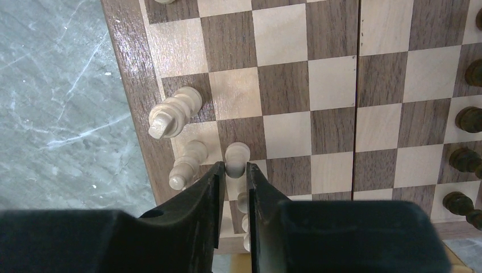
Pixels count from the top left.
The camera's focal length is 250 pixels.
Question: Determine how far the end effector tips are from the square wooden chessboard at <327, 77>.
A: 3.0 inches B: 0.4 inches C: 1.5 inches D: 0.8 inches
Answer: A

